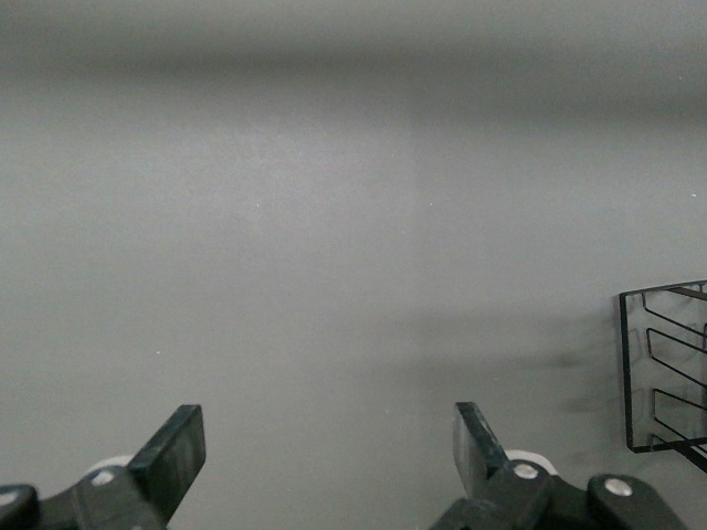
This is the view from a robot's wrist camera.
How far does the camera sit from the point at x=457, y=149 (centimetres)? That's 56.1 cm.
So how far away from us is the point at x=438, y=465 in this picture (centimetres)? I'd say 60.7 cm.
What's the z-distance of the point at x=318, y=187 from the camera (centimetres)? 56.8 cm or so.
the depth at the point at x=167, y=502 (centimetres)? Around 12.4 cm.
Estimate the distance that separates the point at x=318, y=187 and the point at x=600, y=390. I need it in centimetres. I get 48.0 cm.
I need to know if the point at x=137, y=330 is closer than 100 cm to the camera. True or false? true
